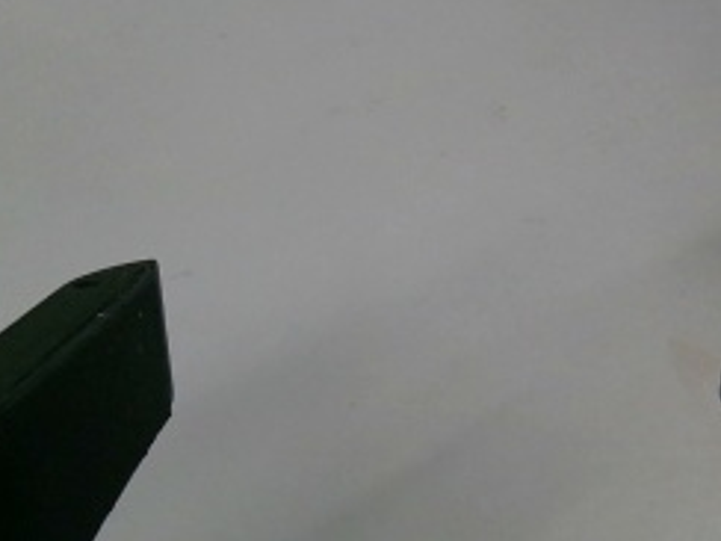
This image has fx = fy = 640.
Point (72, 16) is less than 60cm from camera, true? yes
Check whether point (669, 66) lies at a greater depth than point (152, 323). yes
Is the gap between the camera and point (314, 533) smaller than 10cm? no
